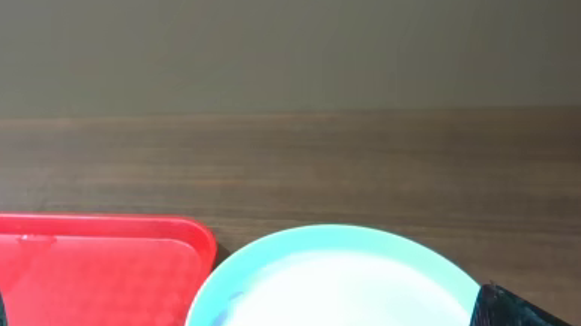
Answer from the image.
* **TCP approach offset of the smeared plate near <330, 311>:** 6.5 in
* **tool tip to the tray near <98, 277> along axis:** 8.8 in
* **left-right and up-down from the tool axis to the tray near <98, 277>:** Left: 4.4 in, down: 7.5 in
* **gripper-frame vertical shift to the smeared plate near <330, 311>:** Down: 6.6 in
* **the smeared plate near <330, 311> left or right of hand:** Right
